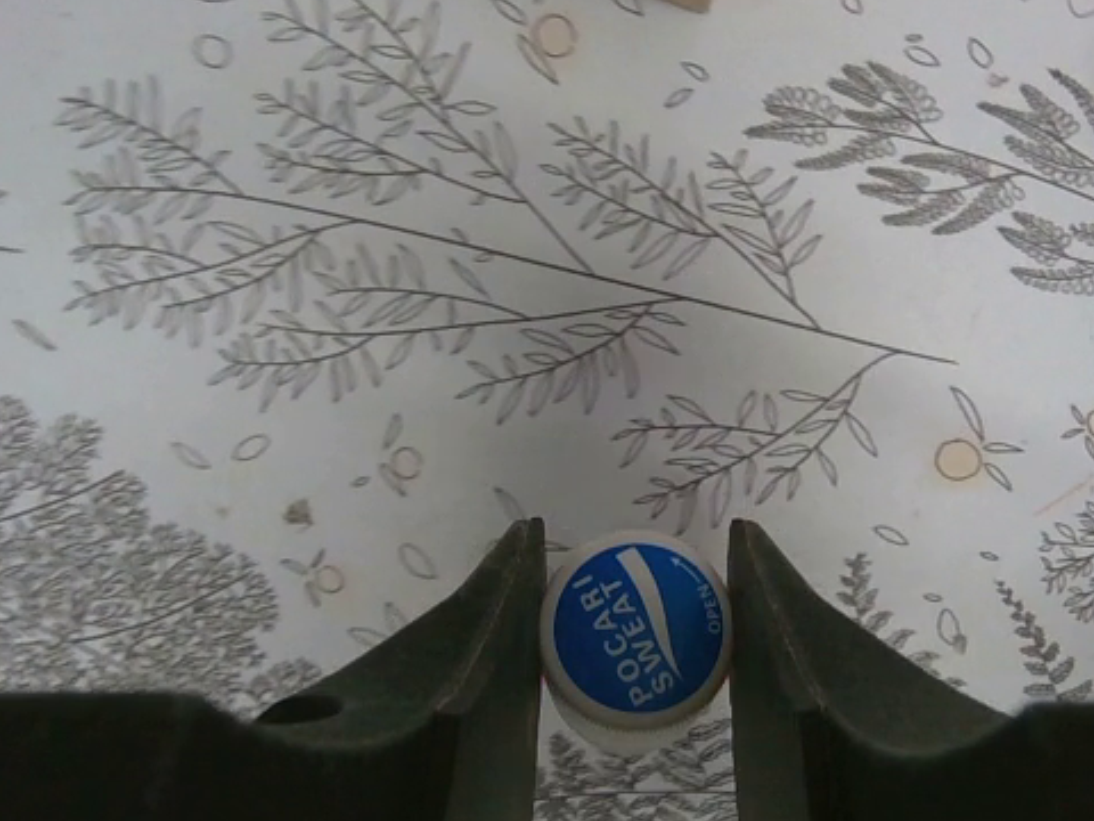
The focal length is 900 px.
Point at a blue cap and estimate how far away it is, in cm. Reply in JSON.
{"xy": [632, 637], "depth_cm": 11.8}
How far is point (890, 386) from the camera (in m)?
0.167
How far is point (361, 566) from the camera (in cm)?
17.5
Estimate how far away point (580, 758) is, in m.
0.179
